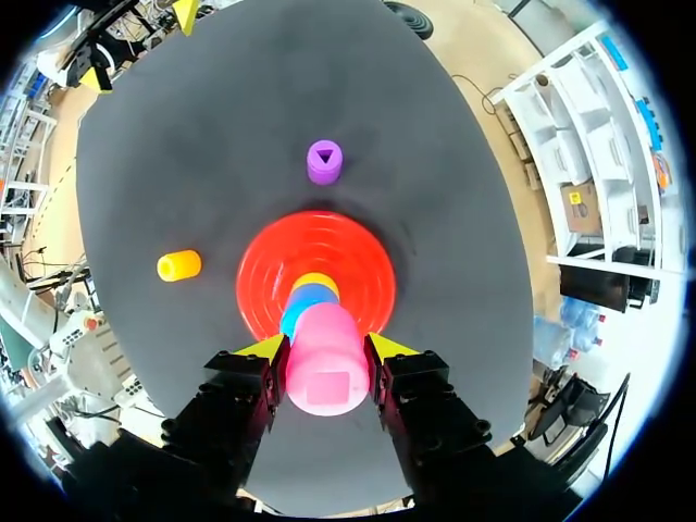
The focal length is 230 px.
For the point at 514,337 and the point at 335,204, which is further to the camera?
the point at 514,337

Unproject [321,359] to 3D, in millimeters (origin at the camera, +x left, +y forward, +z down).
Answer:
(6, 86, 43)

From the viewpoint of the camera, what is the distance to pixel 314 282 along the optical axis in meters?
0.201

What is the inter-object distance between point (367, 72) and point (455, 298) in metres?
0.315

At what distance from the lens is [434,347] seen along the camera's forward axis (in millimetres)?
260

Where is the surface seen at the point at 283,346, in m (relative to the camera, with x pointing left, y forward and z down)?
(0.024, 0.099, 0.043)

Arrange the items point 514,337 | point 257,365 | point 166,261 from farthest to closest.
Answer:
point 514,337 > point 166,261 > point 257,365

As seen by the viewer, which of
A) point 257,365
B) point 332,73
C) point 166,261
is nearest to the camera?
point 257,365

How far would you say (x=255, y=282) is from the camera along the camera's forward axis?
22.2 cm

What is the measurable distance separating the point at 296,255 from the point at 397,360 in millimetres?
160

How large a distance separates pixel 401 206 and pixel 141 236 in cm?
34.2

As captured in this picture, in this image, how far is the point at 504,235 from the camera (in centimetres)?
25.2

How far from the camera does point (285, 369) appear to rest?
0.091m

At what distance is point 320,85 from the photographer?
231 millimetres

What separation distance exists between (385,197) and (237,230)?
0.552ft

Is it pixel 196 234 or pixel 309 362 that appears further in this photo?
pixel 196 234

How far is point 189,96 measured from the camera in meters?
0.222

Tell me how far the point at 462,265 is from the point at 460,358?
13.2cm

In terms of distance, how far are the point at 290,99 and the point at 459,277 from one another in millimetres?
302

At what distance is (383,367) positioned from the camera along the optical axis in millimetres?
80

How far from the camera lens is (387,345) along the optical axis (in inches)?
3.83

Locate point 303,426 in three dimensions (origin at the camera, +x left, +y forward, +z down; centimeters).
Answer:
(4.5, 26.0, 24.8)

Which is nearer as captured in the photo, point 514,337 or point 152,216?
point 152,216
